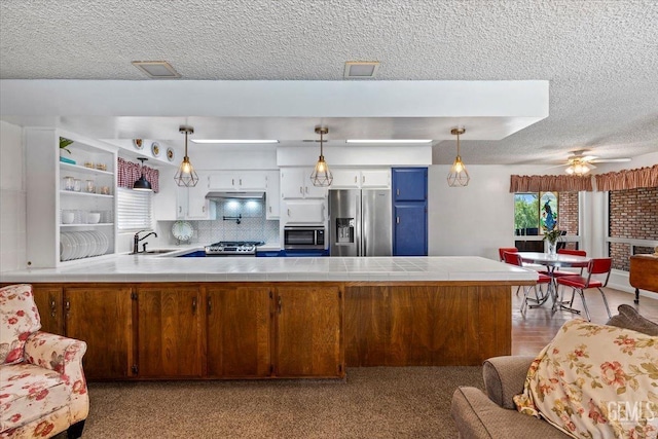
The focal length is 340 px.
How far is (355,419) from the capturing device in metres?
2.20

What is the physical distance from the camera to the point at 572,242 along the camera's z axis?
689 cm

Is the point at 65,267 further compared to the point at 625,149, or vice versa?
the point at 625,149

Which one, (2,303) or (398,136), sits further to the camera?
(398,136)

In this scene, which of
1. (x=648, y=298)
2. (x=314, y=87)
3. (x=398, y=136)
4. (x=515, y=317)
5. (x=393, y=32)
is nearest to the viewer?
(x=393, y=32)

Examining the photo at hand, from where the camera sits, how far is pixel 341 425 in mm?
2143

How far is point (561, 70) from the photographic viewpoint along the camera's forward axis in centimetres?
238

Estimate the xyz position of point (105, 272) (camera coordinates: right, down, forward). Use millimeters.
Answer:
(-1692, 405, 2605)

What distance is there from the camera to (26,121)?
2799 millimetres

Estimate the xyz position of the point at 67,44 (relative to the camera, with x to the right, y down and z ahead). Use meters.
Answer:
(-1.55, -1.03, 2.04)

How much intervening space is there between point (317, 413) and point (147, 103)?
2.55 m

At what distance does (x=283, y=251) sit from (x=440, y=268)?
110 inches

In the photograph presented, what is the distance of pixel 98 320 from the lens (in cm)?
261

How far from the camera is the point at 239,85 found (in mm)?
2619

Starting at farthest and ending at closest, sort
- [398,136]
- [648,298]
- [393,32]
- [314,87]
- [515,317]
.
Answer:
[648,298] > [515,317] > [398,136] > [314,87] > [393,32]

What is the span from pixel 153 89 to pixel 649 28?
3.14 meters

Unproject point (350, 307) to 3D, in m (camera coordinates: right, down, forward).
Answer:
(0.18, 0.77, 2.99)

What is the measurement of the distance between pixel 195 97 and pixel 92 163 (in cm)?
187

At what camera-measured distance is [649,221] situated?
5.79 metres

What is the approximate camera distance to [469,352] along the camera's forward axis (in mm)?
2965

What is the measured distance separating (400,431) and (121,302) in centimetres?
217

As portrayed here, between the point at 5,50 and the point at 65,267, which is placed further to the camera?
the point at 65,267

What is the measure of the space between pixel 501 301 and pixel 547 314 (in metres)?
2.33
